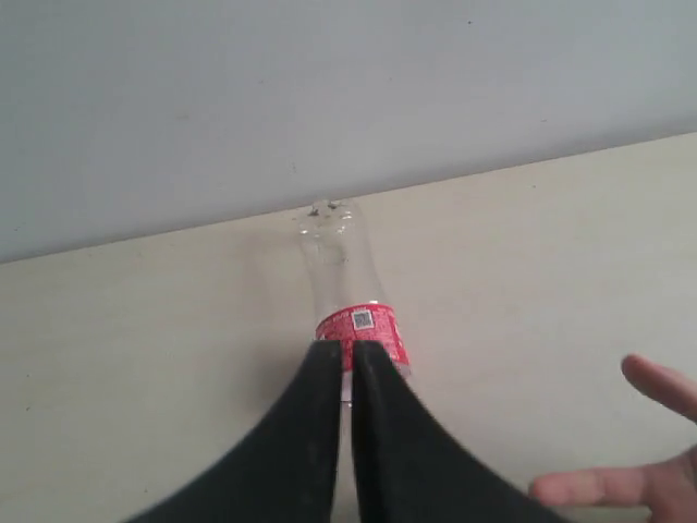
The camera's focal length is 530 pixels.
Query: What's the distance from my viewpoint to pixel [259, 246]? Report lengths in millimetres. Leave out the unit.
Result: 498
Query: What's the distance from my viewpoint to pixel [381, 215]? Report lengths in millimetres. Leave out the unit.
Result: 517
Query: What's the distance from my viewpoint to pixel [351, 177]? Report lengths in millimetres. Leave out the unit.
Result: 528
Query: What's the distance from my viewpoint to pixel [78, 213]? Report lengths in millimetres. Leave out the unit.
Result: 481
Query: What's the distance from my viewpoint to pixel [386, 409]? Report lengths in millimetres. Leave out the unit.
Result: 86
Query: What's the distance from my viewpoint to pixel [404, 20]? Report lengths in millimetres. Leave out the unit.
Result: 401
